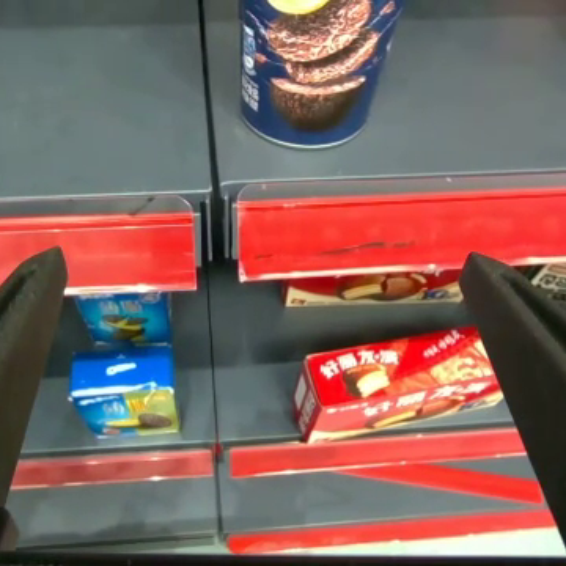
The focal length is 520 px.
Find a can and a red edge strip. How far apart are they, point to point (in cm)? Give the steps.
Can: pixel (315, 41), depth: about 20.2 cm
Red edge strip: pixel (181, 464), depth: about 53.7 cm
Offset in the image plane: about 29.8 cm
Depth offset = 53.7 - 20.2 = 33.5 cm
Distance = sqrt(offset in the image plane^2 + depth offset^2) = sqrt(29.8^2 + 33.5^2) = 44.8 cm
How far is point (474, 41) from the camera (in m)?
0.286
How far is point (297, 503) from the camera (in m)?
0.804
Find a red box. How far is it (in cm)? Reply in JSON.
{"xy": [381, 385], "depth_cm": 47.6}
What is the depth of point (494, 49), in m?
0.282
